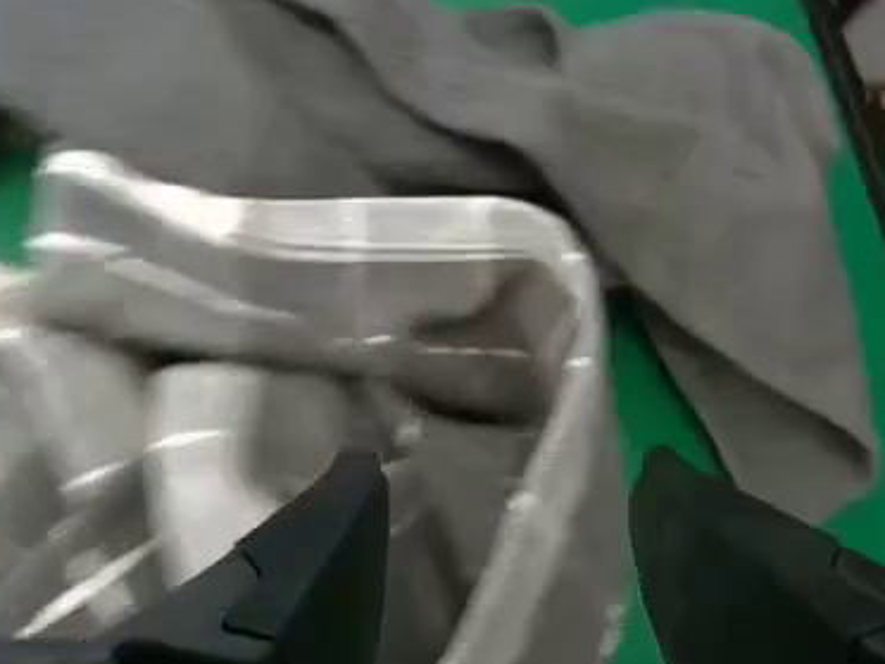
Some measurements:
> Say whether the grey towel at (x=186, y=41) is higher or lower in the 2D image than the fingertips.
Higher.
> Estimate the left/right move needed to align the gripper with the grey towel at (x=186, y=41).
Left: 81 mm.
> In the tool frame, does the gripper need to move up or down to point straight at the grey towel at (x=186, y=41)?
Up.
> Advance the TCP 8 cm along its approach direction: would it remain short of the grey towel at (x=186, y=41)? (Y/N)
Y.
